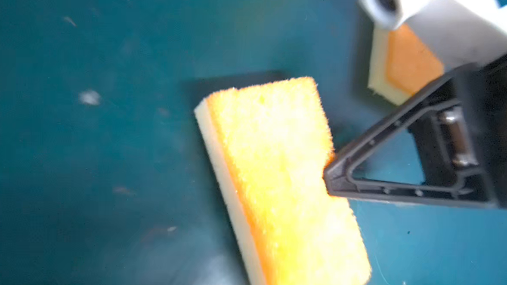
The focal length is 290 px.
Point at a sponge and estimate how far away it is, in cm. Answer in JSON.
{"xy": [265, 130], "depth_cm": 14.6}
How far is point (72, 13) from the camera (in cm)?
12.3
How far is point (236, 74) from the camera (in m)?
0.163
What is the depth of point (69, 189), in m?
0.115
